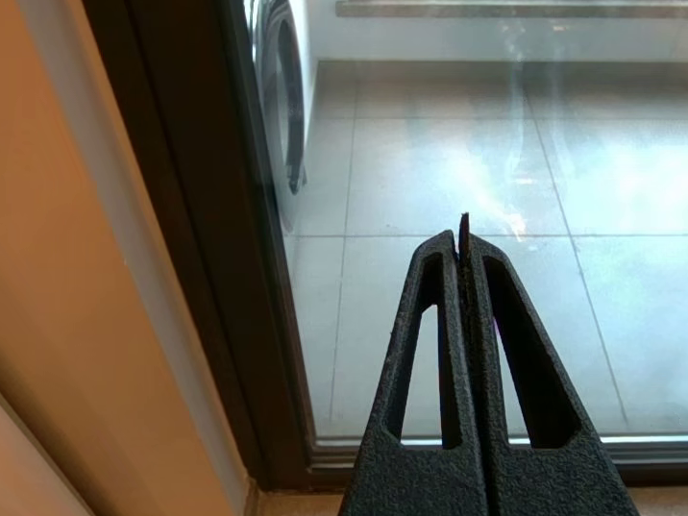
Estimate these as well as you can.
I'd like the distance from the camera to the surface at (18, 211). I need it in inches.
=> Approximately 20.8 inches
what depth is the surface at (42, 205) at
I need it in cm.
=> Approximately 52.4 centimeters
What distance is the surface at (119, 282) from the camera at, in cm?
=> Approximately 58.4 centimeters
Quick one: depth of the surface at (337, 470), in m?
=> Approximately 1.053 meters
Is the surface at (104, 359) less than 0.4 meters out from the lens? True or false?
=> False
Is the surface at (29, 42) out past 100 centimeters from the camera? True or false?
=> False
